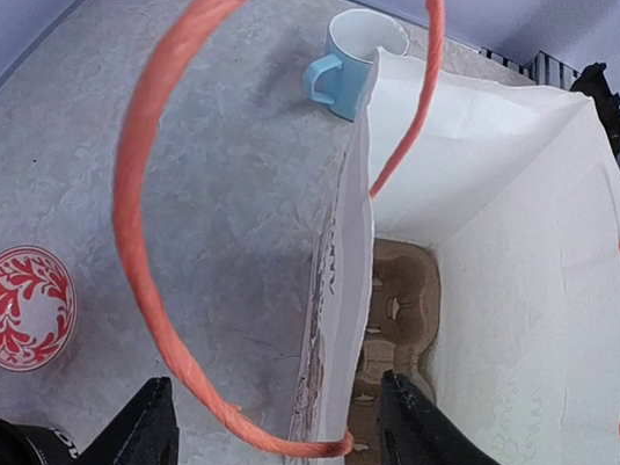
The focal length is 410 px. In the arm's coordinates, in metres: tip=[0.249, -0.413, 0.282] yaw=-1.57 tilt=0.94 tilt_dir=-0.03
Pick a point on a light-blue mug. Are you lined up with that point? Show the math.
Light-blue mug: pixel (357, 30)
Spot straight below the gripper: (266, 392)
Error right in the image ≈ 0.099 m
Error up in the image ≈ 0.341 m
Image right, in the arm's axes = (cos(yaw), sin(yaw)) = (cos(-1.57), sin(-1.57)) = (0.001, -1.000)
Image up, in the arm's axes = (-sin(yaw), cos(yaw)) = (1.000, 0.001)
Move = error right * image right + error up * image up = 0.099 * (0.001, -1.000) + 0.341 * (1.000, 0.001) = (0.341, -0.099) m
Goal = tip + move = (0.249, -0.413) + (0.341, -0.099) = (0.590, -0.512) m
Distance to move = sqrt(0.341^2 + (-0.099)^2) = 0.355 m
Lined up (within 0.02 m)? 0.355 >= 0.02, so no
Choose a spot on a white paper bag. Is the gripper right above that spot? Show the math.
White paper bag: pixel (509, 189)
Spot straight below the gripper: (266, 392)
Error right in the image ≈ 0.148 m
Error up in the image ≈ 0.104 m
Image right, in the arm's axes = (cos(yaw), sin(yaw)) = (cos(-1.57), sin(-1.57)) = (0.001, -1.000)
Image up, in the arm's axes = (-sin(yaw), cos(yaw)) = (1.000, 0.001)
Move = error right * image right + error up * image up = 0.148 * (0.001, -1.000) + 0.104 * (1.000, 0.001) = (0.104, -0.148) m
Goal = tip + move = (0.249, -0.413) + (0.104, -0.148) = (0.353, -0.561) m
Distance to move = sqrt(0.104^2 + (-0.148)^2) = 0.181 m
Lined up (within 0.02 m)? 0.181 >= 0.02, so no
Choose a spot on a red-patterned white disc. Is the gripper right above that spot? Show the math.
Red-patterned white disc: pixel (24, 305)
Spot straight below the gripper: (266, 392)
Error right in the image ≈ -0.239 m
Error up in the image ≈ 0.067 m
Image right, in the arm's axes = (cos(yaw), sin(yaw)) = (cos(-1.57), sin(-1.57)) = (0.001, -1.000)
Image up, in the arm's axes = (-sin(yaw), cos(yaw)) = (1.000, 0.001)
Move = error right * image right + error up * image up = -0.239 * (0.001, -1.000) + 0.067 * (1.000, 0.001) = (0.067, 0.239) m
Goal = tip + move = (0.249, -0.413) + (0.067, 0.239) = (0.316, -0.174) m
Distance to move = sqrt(0.067^2 + 0.239^2) = 0.248 m
Lined up (within 0.02 m)? 0.248 >= 0.02, so no
